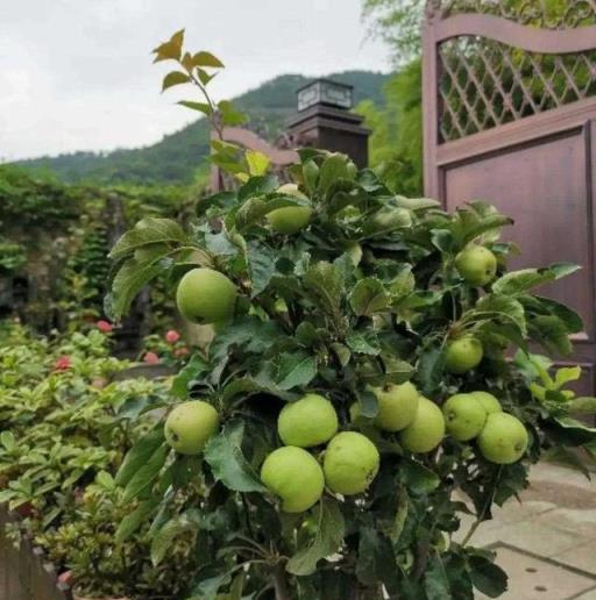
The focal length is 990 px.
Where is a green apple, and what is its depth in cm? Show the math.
Pixel: (293, 478)
Opposite edges: (274, 450), (312, 505)
Span in pixels = √((312 - 274)² + (505 - 450)²) = 67 px
Physical span ≈ 6.7 cm
Depth = focal length · physical span / span in pixels = 990 · 6.7 / 67 = 99.0 cm
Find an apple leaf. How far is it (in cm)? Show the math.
Pixel: (531, 278)
Opposite edges: (492, 288), (577, 266)
Span in pixels = √((577 - 492)² + (288 - 266)²) = 88 px
Physical span ≈ 9.6 cm
Depth = focal length · physical span / span in pixels = 990 · 9.6 / 88 = 108.0 cm
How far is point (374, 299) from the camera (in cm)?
101.3
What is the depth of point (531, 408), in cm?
112.0
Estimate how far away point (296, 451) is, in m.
1.00
